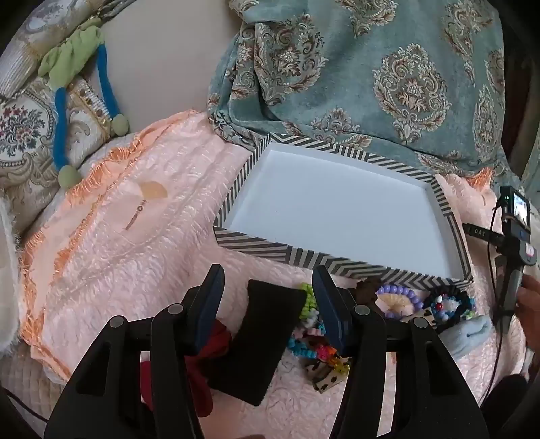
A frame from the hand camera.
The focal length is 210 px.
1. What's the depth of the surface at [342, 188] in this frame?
approx. 11.9 in
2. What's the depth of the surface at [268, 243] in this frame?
approx. 7.5 in
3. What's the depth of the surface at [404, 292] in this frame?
approx. 7.4 in
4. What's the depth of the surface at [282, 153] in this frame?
approx. 13.9 in
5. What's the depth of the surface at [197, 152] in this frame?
approx. 14.4 in
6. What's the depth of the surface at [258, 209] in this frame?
approx. 10.6 in
